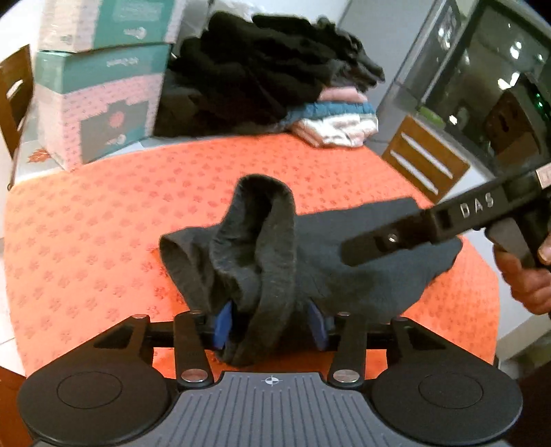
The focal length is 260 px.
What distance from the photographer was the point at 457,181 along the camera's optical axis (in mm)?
1029

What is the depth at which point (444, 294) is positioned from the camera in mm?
341

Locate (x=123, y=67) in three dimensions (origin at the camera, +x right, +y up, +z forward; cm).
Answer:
(-17.6, 19.6, 21.4)

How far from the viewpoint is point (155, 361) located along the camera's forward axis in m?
0.154

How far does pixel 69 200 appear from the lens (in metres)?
0.209

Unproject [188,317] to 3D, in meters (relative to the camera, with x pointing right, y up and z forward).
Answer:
(-0.032, -0.031, 0.091)

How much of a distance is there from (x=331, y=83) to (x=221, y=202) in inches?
14.95

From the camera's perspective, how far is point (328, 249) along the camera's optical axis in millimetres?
272

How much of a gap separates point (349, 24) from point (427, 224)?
1.645 metres

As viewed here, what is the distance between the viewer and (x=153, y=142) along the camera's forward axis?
336 mm

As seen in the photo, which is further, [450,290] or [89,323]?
[450,290]

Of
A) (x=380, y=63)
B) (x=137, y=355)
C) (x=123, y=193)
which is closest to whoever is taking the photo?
(x=137, y=355)

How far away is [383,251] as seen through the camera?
167mm

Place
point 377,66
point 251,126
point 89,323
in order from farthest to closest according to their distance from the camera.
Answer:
point 377,66 > point 251,126 > point 89,323

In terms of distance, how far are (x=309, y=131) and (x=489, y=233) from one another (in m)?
0.447

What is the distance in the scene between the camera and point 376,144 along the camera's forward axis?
1391mm

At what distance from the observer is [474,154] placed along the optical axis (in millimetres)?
1424

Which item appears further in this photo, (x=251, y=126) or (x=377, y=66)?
(x=377, y=66)

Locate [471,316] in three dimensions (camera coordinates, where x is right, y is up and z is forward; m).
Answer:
(0.339, -0.140, 0.333)

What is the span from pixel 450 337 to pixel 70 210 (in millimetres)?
492

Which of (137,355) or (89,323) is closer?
(137,355)

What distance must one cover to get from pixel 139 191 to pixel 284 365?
23.3cm

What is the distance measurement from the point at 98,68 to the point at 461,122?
2116mm
